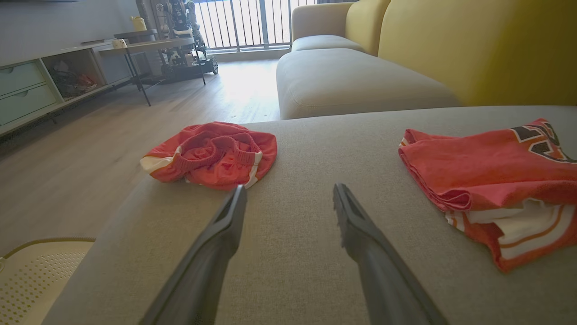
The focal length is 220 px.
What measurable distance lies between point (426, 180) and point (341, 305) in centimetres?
16.9

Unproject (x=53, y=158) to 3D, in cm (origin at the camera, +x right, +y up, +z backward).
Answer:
(-140.2, -1.3, -127.1)

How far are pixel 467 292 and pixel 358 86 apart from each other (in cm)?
67.5

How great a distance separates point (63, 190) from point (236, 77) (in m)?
1.99

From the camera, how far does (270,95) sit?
1.96 metres

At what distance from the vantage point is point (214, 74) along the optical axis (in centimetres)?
284.8

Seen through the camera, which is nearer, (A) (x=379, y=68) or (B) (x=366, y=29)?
(A) (x=379, y=68)

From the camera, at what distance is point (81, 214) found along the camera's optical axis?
0.87 m

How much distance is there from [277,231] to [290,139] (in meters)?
0.20

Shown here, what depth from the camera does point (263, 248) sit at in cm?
22.3

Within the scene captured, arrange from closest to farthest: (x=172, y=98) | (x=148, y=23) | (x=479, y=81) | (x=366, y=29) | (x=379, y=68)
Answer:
(x=479, y=81)
(x=379, y=68)
(x=366, y=29)
(x=172, y=98)
(x=148, y=23)

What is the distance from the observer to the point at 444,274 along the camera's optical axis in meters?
0.19

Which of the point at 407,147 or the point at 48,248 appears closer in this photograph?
the point at 407,147

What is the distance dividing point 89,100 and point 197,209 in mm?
2897

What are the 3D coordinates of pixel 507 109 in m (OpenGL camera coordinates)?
(0.458, 0.096, -0.436)

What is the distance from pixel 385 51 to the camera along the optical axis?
1359mm

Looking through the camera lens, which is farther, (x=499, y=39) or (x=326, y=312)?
(x=499, y=39)

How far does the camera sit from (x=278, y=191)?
286 mm

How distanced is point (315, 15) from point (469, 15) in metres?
2.13

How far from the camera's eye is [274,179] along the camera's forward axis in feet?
1.01

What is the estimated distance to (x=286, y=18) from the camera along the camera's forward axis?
341.6 centimetres

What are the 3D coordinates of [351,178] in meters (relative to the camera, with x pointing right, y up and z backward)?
(0.086, -0.030, -0.292)

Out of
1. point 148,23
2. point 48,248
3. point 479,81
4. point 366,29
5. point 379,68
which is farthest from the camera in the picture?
point 148,23
